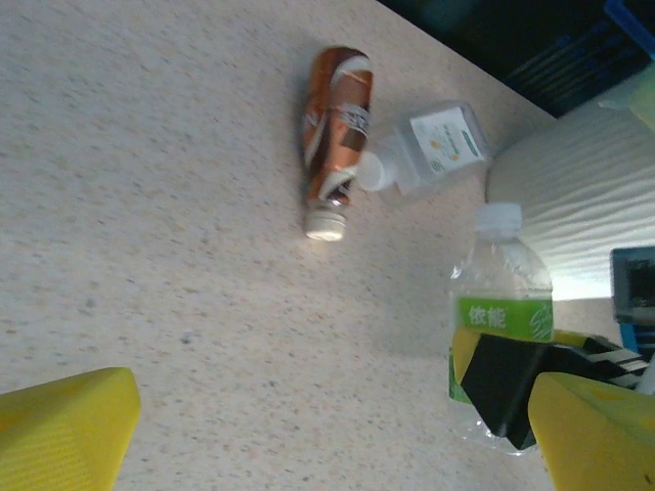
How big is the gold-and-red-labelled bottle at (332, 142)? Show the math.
Physical span ≈ 16.6 cm
Endpoints: (321, 240), (344, 47)
Span in pixels = √((344 − 321)² + (240 − 47)²) = 194 px
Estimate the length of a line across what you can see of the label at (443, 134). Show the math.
Physical span ≈ 6.0 cm
Endpoints: (434, 113), (458, 167)
Span in pixels = √((458 − 434)² + (167 − 113)²) = 59 px
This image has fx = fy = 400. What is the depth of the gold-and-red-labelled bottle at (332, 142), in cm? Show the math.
Distance from the camera = focal length × physical span / span in pixels = 400 × 16.6 / 194 = 34.2 cm
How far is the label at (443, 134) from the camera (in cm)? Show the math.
Distance from the camera = focal length × physical span / span in pixels = 400 × 6.0 / 59 = 40.7 cm
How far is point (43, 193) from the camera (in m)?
0.249
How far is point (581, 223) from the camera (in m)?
0.402
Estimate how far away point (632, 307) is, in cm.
19.9
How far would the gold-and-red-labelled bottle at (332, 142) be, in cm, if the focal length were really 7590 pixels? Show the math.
Distance from the camera = focal length × physical span / span in pixels = 7590 × 16.6 / 194 = 649.5 cm
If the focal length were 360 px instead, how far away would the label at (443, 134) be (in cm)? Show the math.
Distance from the camera = focal length × physical span / span in pixels = 360 × 6.0 / 59 = 36.6 cm
